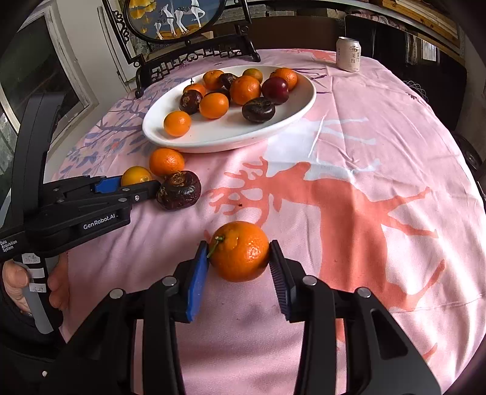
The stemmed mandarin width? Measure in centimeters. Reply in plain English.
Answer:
About 3.6 cm across.
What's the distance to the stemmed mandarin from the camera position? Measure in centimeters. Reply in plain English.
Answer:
10.4 cm, roughly.
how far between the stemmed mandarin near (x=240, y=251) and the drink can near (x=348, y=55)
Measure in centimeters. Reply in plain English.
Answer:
Looks like 48.2 cm.
